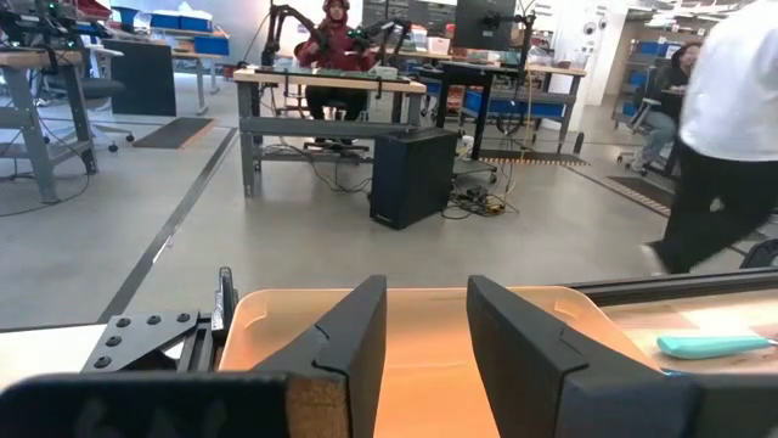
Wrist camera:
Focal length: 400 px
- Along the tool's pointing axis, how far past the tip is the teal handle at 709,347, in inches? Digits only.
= 7.5
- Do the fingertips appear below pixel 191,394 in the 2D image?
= no
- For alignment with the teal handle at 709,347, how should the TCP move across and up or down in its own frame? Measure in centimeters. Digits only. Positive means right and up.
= (26.8, -16.5)
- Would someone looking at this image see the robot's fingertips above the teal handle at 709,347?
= yes
